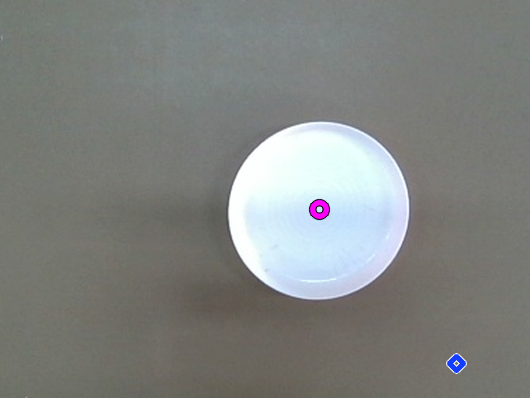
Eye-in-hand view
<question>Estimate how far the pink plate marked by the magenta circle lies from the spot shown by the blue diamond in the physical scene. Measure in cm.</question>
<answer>23.8 centimetres.</answer>
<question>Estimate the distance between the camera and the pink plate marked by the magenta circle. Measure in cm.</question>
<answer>55.9 centimetres.</answer>
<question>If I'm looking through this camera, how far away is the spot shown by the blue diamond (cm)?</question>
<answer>59.0 centimetres.</answer>
